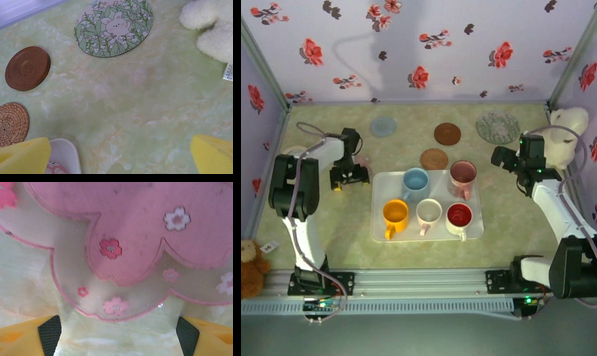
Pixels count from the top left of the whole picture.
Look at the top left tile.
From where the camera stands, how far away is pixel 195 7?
0.232m

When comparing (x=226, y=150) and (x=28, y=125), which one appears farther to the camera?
(x=28, y=125)

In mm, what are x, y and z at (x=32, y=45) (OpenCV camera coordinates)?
(-212, -106, 350)

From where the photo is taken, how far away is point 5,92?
0.317m

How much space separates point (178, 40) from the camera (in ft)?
0.885

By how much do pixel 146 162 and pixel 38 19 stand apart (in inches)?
16.85

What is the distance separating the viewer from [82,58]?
0.303 m

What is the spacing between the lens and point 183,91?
0.236 metres

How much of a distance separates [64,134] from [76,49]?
0.598 feet

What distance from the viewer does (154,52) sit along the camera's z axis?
0.272 m

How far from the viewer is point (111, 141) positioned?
0.234m

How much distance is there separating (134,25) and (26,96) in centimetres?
27.7

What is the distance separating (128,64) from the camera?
0.902ft

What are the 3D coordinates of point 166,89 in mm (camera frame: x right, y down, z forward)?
(85, 4, 243)

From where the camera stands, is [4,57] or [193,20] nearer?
[193,20]

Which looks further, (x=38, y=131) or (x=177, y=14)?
(x=177, y=14)

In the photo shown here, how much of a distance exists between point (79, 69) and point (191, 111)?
22.1cm
